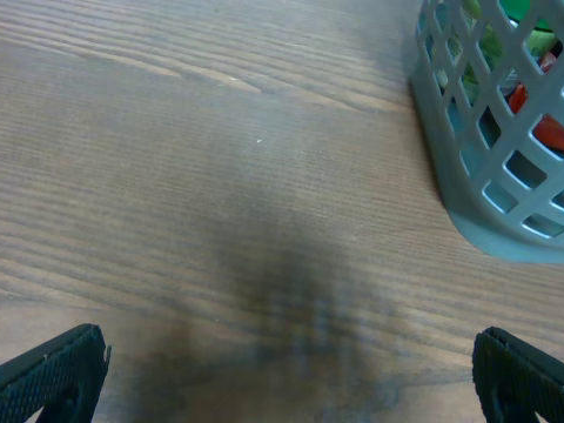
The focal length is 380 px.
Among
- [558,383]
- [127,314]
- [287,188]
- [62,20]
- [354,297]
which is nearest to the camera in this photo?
[558,383]

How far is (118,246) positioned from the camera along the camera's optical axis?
0.683 feet

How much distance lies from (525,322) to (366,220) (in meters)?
0.107

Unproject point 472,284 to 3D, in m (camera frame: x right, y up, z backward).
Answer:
(0.113, -0.043, -0.222)

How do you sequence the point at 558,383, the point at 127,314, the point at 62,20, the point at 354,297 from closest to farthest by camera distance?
the point at 558,383
the point at 127,314
the point at 354,297
the point at 62,20

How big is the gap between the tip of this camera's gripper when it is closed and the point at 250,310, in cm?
10.5

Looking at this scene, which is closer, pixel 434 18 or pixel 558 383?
pixel 558 383

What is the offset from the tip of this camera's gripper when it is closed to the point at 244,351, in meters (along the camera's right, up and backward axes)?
(-0.019, -0.035, -0.091)

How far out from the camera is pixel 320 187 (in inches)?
9.80

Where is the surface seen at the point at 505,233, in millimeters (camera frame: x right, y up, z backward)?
(127, -12, -213)

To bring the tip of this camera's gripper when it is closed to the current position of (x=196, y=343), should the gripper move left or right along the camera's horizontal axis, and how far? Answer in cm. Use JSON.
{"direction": "left", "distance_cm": 4.2}

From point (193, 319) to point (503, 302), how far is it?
0.175 meters

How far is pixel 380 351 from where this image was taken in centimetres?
19.4

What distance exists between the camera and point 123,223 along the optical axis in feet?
0.708

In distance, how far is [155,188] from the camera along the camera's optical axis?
23.2 centimetres

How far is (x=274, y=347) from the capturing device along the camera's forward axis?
0.189 metres

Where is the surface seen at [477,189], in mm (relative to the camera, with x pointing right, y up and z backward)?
(107, 12, -206)

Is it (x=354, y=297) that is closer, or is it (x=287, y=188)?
(x=354, y=297)

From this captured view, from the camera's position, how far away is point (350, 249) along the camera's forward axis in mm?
226

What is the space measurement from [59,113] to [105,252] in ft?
0.371

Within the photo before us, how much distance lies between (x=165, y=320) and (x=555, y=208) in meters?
0.193

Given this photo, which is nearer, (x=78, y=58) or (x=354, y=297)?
(x=354, y=297)

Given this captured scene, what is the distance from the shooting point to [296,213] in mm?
235

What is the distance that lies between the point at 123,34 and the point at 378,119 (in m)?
0.215

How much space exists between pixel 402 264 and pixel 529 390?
15.4 centimetres

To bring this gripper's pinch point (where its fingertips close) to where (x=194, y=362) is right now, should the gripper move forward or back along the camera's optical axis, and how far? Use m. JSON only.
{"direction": "forward", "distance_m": 0.085}

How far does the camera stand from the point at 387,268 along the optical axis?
22.2cm
